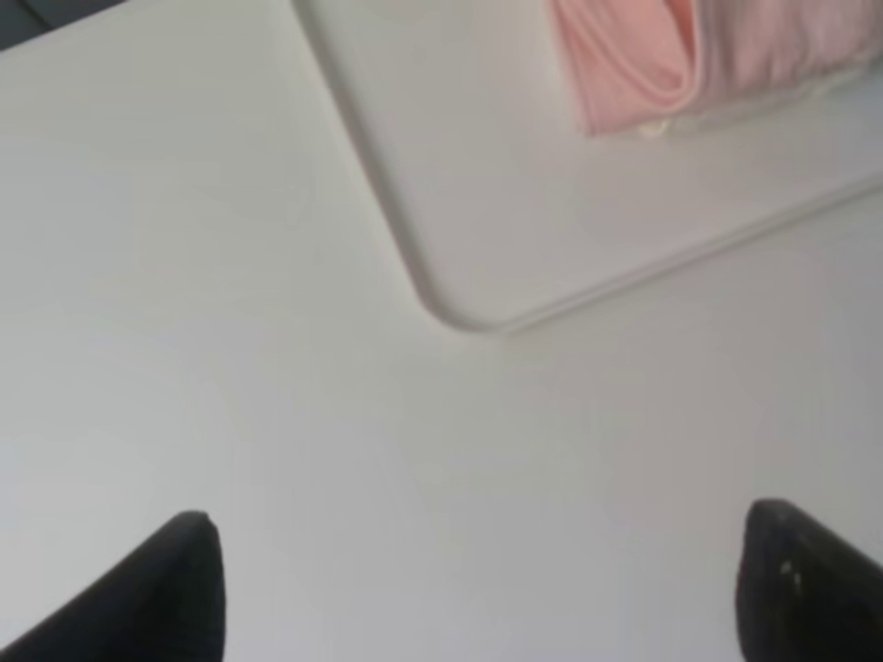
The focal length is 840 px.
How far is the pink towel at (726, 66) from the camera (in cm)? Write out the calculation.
Actual span: about 12.3 cm
Edges: (569, 66), (851, 66)
Span in the image = 851 - 569 = 282 px
Distance from the camera = focal length * actual span / span in the image = 840 * 12.3 / 282 = 36.6 cm
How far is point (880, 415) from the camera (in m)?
0.391
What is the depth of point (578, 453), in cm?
39.1
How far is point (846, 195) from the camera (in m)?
0.405
